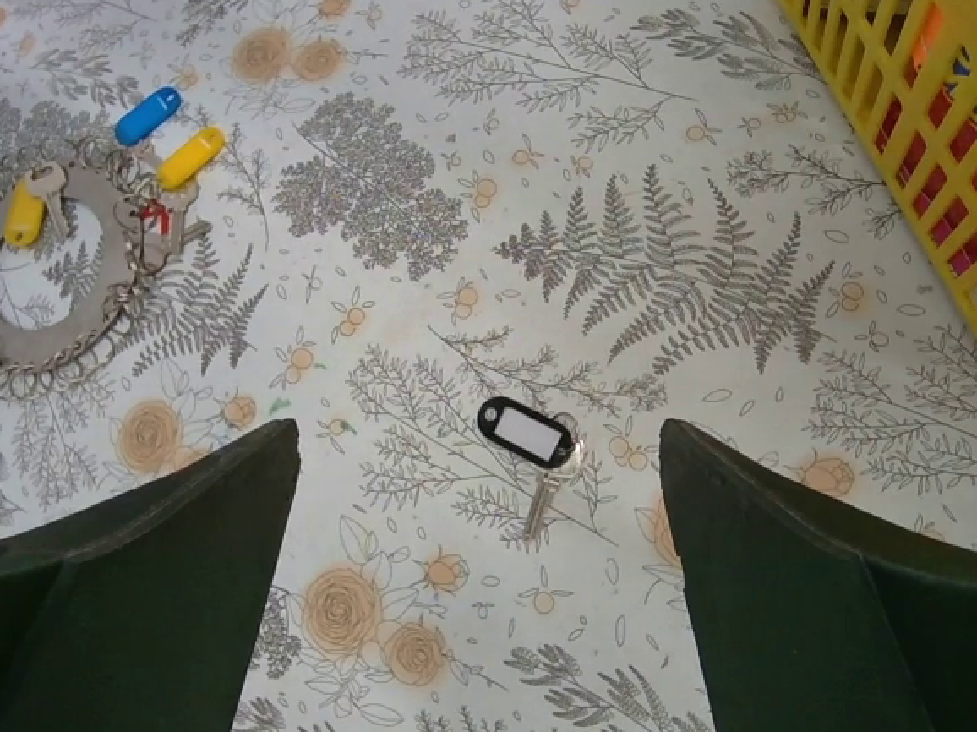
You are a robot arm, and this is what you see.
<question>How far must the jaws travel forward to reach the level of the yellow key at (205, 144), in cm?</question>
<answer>26.5 cm.</answer>
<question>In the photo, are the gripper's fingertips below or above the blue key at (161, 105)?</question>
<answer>Below.</answer>
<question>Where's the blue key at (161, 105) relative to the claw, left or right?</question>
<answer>Left.</answer>
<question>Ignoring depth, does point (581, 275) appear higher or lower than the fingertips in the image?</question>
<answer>Higher.</answer>
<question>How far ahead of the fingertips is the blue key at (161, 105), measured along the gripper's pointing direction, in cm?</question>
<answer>29.7 cm.</answer>
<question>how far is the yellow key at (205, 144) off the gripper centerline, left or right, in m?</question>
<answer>Left: 0.165 m.</answer>
